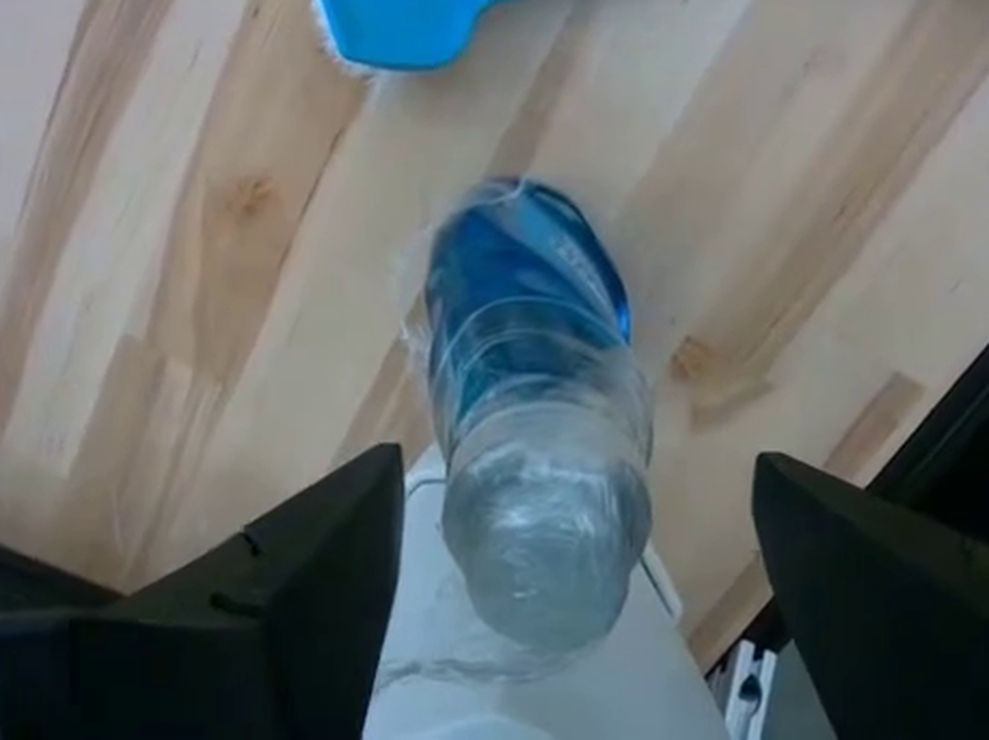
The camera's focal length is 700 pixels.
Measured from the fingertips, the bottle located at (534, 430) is 1.6 centimeters away.
